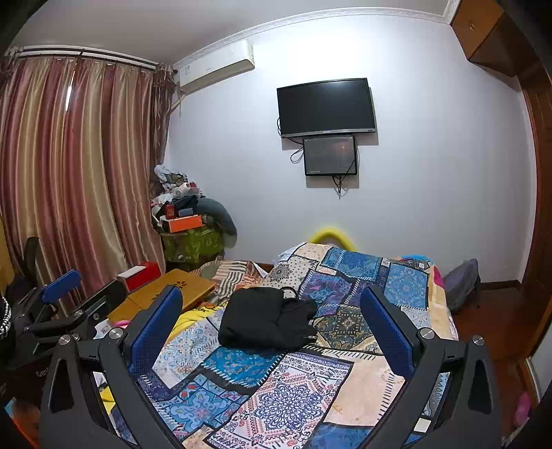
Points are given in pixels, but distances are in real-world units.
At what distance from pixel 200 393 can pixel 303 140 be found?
1592mm

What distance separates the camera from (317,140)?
4.727 ft

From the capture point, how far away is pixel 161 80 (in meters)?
1.693

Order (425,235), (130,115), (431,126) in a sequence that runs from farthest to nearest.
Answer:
(130,115) → (425,235) → (431,126)

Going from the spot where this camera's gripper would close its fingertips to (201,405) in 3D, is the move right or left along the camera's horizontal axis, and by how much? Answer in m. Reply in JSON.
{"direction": "left", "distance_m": 0.157}

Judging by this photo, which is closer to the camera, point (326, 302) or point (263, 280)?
point (326, 302)

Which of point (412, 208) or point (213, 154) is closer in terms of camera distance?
point (412, 208)

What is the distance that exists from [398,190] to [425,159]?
33.6 centimetres

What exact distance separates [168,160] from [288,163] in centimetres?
138.8

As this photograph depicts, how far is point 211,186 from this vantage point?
78.52 inches

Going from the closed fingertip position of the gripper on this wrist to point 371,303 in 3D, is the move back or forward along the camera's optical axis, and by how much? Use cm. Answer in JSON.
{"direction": "back", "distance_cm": 3.2}

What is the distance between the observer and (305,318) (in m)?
0.588

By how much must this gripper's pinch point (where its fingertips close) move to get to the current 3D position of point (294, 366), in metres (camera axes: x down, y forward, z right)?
(0.291, 0.297, 0.058)

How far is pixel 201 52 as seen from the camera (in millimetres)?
1607

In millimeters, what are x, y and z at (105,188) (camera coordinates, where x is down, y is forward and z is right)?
(-339, 1373, -1384)

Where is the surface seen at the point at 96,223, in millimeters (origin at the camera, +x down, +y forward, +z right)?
(-45, 1282, -1381)

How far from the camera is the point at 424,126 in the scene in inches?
44.40

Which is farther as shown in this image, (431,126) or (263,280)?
(431,126)

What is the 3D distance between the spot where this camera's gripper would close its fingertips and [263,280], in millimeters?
765

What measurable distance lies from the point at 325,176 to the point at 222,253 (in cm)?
123.6

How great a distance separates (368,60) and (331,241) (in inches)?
60.45

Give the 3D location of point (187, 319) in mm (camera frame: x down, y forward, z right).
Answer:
(294, 612, -265)

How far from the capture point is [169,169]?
2.127m

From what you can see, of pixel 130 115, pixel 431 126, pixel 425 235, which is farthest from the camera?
pixel 130 115

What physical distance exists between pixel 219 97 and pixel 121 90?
1034 mm

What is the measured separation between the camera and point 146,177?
177.1 centimetres

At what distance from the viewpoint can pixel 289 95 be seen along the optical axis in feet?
4.677
